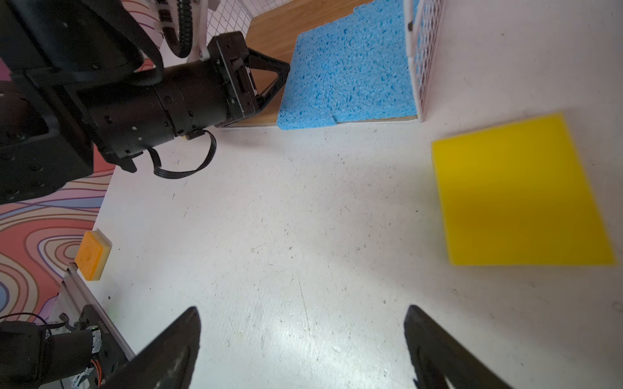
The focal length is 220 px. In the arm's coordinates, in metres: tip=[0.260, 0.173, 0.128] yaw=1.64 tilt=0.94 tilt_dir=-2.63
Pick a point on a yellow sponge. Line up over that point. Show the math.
Yellow sponge: pixel (516, 192)
Where the gripper would land: (365, 298)
Gap right in the image ≈ 0.106 m
Gap up in the image ≈ 0.061 m
Image right, in the arm's axes = (cos(yaw), sin(yaw)) = (cos(1.64), sin(1.64)) = (-0.069, 0.998)
Image up, in the arm's axes = (-sin(yaw), cos(yaw)) = (-0.998, -0.069)
Move = gap right * image right + gap up * image up = 0.106 * (-0.069, 0.998) + 0.061 * (-0.998, -0.069) = (-0.068, 0.102) m
New position = tip + move = (0.260, 0.173) + (-0.068, 0.102) = (0.192, 0.275) m
Distance to move = sqrt((-0.068)^2 + 0.102^2) = 0.123 m
Already lined up (within 0.02 m)? 0.123 >= 0.02, so no
